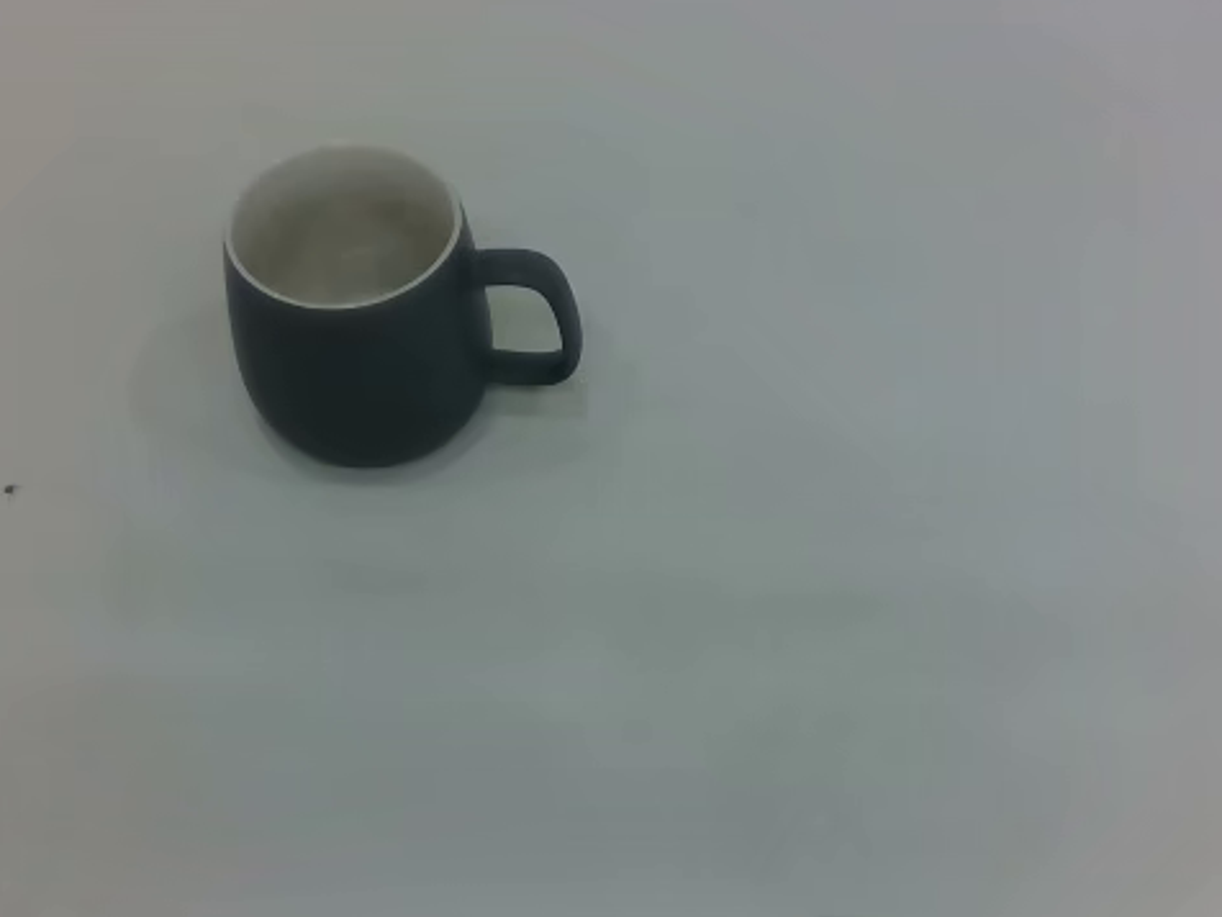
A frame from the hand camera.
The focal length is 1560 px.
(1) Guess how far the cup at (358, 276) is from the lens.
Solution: 56.9 cm
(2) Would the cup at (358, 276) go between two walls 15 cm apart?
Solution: yes
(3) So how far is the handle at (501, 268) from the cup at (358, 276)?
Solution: 5.6 cm
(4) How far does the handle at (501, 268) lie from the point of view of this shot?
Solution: 55.1 cm
